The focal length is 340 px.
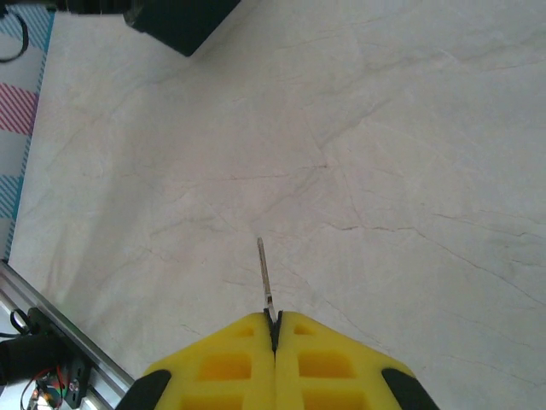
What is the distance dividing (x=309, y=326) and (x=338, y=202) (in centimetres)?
19.0

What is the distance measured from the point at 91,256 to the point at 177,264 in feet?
0.602

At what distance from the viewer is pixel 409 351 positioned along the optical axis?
22.4 cm

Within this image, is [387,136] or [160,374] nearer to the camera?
[160,374]

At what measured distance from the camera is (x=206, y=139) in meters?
0.356

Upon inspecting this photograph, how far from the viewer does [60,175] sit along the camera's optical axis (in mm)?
549

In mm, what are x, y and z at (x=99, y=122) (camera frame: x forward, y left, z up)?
(492, 251, 123)

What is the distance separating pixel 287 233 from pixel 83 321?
0.357 meters

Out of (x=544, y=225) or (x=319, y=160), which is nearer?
(x=544, y=225)

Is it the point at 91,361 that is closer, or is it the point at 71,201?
the point at 91,361

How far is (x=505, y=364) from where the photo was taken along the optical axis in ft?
0.637

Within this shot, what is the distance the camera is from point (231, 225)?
32.5 cm

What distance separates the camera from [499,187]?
0.204 meters

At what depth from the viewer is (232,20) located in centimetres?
35.0

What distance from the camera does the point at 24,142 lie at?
26.76 inches

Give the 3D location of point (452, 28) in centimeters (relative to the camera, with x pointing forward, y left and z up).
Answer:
(22.7, -12.6, 12.2)

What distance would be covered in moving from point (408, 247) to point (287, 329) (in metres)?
0.176
